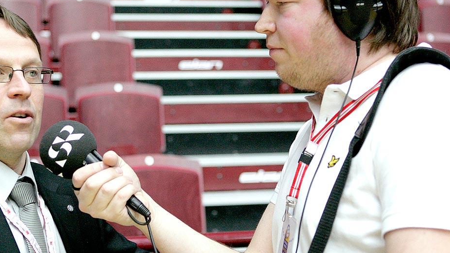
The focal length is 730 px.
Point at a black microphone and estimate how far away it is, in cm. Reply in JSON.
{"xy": [75, 155], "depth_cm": 102.6}
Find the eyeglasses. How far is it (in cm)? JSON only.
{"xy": [9, 73], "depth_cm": 119.1}
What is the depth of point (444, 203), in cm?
74.6
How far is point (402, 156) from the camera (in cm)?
78.1
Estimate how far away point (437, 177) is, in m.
0.76
